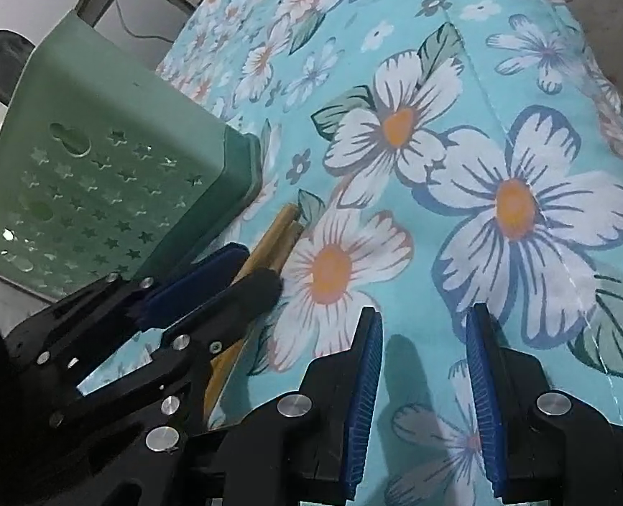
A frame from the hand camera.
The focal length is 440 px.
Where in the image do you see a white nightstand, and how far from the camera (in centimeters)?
not found
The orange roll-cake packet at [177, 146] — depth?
not in the image
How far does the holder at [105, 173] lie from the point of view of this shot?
approx. 21.6cm
